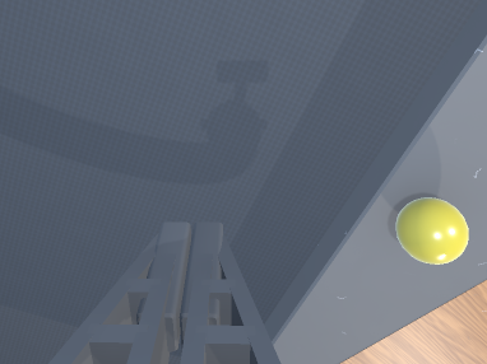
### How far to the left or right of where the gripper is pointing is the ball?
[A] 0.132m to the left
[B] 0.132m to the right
B

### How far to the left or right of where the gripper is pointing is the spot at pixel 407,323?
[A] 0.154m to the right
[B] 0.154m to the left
A

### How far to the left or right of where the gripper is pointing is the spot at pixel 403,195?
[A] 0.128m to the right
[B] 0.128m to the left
A

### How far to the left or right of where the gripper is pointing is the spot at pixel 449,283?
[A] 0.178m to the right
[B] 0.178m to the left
A

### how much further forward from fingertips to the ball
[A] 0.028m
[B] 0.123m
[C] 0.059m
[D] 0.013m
B

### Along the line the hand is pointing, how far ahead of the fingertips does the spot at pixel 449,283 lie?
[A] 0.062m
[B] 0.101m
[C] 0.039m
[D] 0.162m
D

